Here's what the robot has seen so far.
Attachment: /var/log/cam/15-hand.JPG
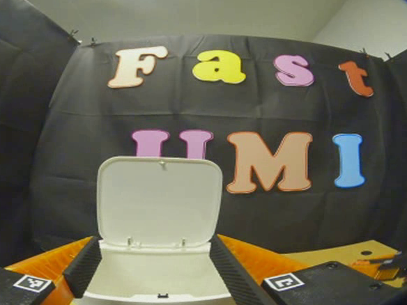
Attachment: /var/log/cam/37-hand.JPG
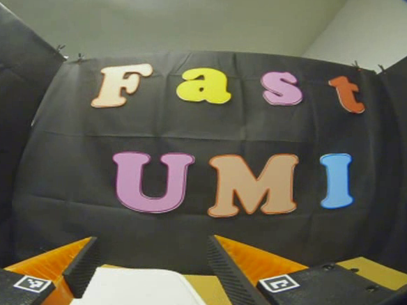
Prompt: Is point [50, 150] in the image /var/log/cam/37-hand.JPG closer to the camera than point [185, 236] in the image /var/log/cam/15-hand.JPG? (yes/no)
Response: No.

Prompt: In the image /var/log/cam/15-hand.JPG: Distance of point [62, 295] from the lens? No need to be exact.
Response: 68 mm.

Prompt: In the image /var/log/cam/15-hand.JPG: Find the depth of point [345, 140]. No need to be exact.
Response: 861 mm.

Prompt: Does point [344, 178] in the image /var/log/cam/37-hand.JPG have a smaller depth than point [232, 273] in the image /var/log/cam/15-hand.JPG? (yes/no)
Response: No.

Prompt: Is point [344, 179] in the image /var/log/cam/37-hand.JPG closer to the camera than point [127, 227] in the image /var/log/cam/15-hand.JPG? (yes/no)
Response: No.

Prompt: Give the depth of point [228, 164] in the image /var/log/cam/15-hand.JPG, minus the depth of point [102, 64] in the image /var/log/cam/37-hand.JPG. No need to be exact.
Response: -134 mm.

